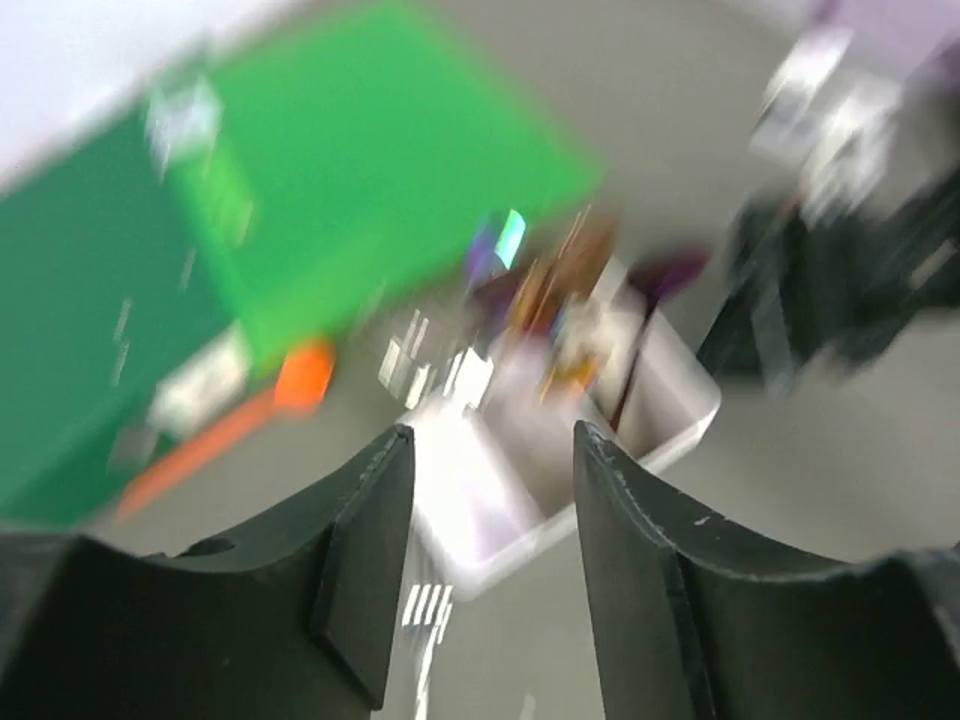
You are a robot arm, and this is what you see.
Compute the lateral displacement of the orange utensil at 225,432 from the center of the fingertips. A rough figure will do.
Something like 19 centimeters to the left.
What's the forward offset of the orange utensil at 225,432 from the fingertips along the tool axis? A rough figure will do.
The orange utensil at 225,432: 15 centimeters.
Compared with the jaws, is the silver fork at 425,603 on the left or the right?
Left, judging by the image.
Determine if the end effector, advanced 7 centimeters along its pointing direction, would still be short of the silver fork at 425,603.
no
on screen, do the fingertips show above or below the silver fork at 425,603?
In the shot, the fingertips are above the silver fork at 425,603.
